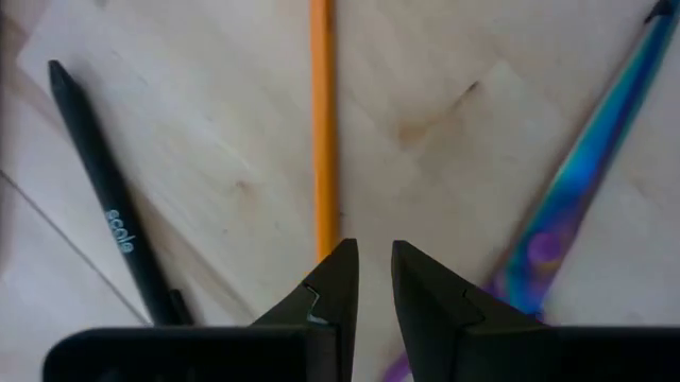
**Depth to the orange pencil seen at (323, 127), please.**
124 mm.

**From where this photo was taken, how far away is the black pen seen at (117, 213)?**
138 mm.

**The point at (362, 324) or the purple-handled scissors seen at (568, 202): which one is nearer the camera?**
The purple-handled scissors seen at (568, 202).

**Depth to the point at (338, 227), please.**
131 mm.

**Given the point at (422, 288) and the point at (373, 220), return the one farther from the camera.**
The point at (373, 220).

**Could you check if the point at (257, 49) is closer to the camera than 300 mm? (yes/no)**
Yes.

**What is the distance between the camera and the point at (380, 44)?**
120 mm.

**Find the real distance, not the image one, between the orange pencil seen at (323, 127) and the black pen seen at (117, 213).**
91 mm.

